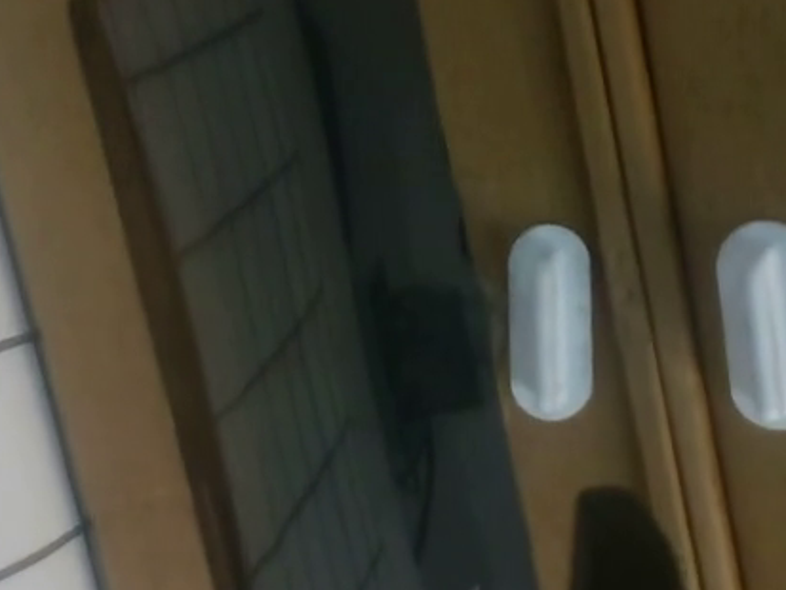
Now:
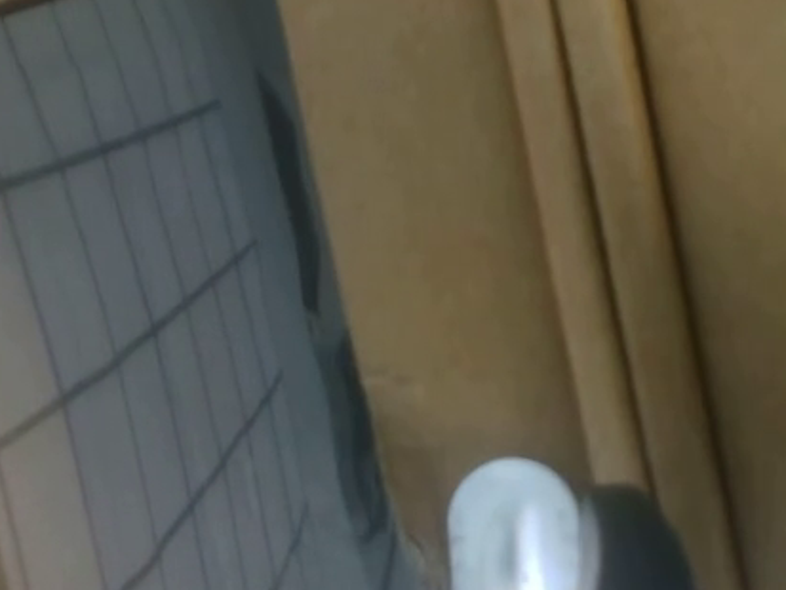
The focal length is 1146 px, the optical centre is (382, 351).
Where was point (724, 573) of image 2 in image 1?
[675, 290]
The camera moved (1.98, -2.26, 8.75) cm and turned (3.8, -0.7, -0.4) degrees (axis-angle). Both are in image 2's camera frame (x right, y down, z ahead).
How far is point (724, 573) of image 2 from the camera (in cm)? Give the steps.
Same point in image 1: (675, 290)
Lens distortion: small
Without the rotation = (675, 290) rotated by (-3.8, 0.7, 0.4) degrees = (690, 368)
Parallax in y = 368 - 573 = -205 px
Pixels from centre = 368 - 351 = 17 px
Depth = (focal length · move down - pixels from centre · move ahead) / parallax = (1146 · (-2.26) - 17 · 8.75) / (-205) = (-2589.96 - 148.75) / (-205) = -2738.71 / (-205) = 13.4 cm
